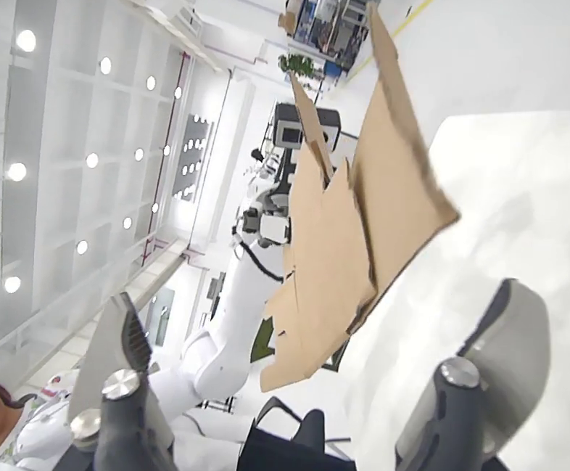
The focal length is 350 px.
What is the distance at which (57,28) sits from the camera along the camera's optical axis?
4.64 metres

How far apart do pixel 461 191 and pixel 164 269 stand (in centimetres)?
708.5

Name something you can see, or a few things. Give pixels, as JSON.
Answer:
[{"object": "carton", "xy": [357, 223]}]

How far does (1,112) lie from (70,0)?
1719mm

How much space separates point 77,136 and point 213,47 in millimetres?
3175

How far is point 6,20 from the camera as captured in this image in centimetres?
404.3

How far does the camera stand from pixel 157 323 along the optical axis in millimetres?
6575

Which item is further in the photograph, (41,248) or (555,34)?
(41,248)

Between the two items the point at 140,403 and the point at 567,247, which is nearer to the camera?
the point at 140,403

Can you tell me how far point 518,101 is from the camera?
1356 millimetres

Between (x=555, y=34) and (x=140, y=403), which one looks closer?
(x=140, y=403)

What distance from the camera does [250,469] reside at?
2.842 feet

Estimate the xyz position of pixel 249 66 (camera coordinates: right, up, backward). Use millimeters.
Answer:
(-687, 3211, -6931)

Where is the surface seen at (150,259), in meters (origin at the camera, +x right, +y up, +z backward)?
(-2.866, -0.505, -7.386)

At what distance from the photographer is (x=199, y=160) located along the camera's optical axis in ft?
24.57

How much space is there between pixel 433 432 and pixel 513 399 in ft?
0.07

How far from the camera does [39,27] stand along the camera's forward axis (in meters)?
4.47

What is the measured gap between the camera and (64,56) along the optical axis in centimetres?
485.9
